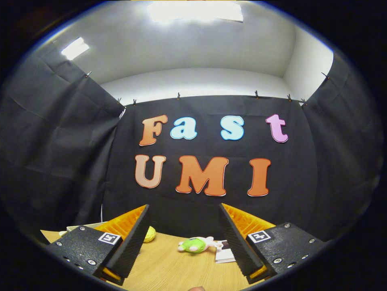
How much distance separates the camera from the spot at pixel column 229, row 97, in meters? Just the number.
1.220
Identify whichever of the green plush toy at column 194, row 245 and the spot at pixel column 190, row 184 lies farther from the camera.
spot at pixel column 190, row 184
Depth of the spot at pixel column 260, row 116 from the viewer, in meters? Just the number.
1.047
Which one is more distant from the lens: the spot at pixel column 146, row 125 or the spot at pixel column 253, row 147?
spot at pixel column 146, row 125
Camera-to-spot at pixel column 208, row 115 range, in meters? Just the number.
1.151
Estimate the camera's range to the spot at pixel column 73, row 167. Give it in meters. Just the number.
0.676
Can you measure the spot at pixel column 190, row 184 to the green plush toy at column 194, row 245, in meters? Just the number.
0.505
